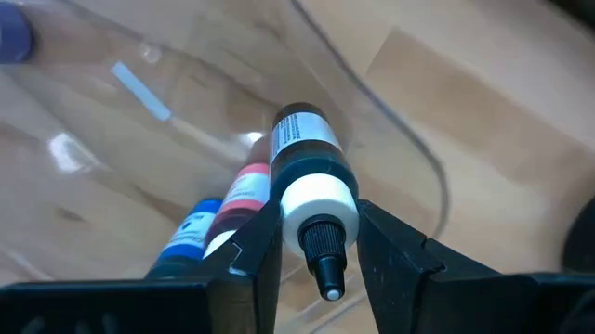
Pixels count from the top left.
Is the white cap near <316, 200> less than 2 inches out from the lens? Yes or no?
no

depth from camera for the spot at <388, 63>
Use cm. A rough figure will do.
approximately 19 centimetres

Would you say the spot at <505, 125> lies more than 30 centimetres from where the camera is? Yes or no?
no

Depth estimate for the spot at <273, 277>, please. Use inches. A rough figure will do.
approximately 3 inches

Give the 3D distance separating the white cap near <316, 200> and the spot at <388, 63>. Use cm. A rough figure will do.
approximately 13 centimetres

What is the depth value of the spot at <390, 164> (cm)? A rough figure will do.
approximately 21 centimetres

